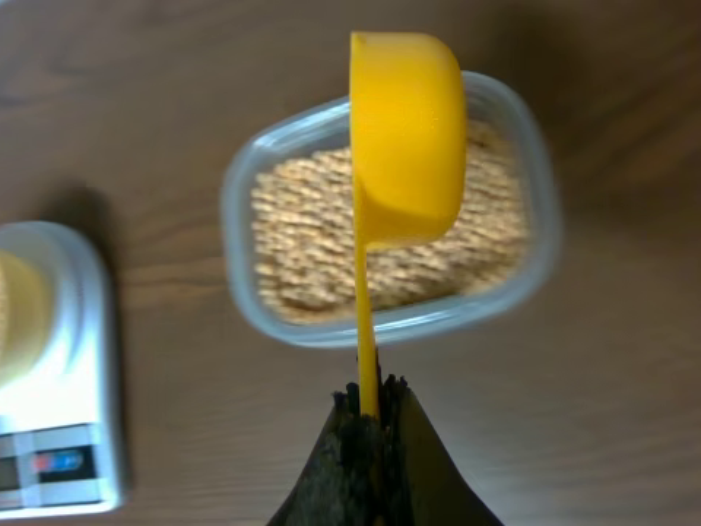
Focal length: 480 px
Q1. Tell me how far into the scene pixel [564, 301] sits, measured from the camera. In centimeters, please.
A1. ~26.1 cm

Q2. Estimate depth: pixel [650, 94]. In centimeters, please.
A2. ~26.2 cm

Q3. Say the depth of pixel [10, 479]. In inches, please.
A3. ~14.1 in

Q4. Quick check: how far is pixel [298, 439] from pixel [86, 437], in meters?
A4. ~0.155 m

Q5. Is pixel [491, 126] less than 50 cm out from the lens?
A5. yes

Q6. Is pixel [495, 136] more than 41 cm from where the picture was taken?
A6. no

